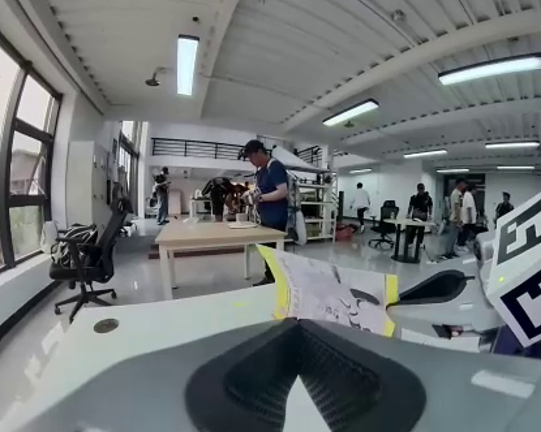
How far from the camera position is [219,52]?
1997 millimetres

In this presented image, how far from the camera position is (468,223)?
121.76 inches

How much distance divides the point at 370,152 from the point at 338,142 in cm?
100.9

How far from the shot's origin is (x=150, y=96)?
295.8cm

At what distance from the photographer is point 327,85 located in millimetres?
2613

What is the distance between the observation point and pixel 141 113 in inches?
128.16

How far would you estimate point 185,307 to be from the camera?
440 millimetres

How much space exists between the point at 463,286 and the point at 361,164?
5746mm

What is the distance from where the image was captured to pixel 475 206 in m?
3.011

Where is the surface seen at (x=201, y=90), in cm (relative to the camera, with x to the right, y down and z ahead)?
(-106.9, -189.1, 264.9)

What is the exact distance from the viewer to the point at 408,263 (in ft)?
9.745

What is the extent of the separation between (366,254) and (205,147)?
15.404 ft

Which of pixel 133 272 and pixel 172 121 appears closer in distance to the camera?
pixel 133 272

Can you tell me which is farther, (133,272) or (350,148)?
(350,148)

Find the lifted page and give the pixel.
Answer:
(330, 293)

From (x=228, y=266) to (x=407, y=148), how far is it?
5395 mm

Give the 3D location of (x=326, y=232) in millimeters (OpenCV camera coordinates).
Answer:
(1402, 407, 4778)
